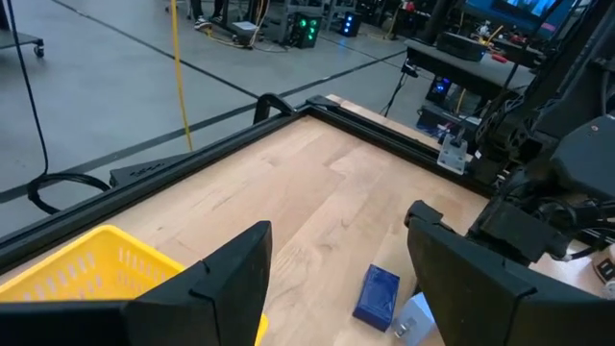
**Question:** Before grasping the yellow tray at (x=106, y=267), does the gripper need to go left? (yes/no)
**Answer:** Yes.

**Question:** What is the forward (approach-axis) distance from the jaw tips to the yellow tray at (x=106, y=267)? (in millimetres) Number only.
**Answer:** 111

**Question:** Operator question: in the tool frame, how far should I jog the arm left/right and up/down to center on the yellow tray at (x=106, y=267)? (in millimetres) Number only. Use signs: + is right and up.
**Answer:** [-175, -99]

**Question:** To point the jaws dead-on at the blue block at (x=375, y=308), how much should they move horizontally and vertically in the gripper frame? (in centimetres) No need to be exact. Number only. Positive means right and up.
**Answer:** [5, -16]

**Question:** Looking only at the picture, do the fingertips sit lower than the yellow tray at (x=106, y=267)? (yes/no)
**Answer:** No.

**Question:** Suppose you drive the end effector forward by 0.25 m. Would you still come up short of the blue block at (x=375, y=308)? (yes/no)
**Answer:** No.

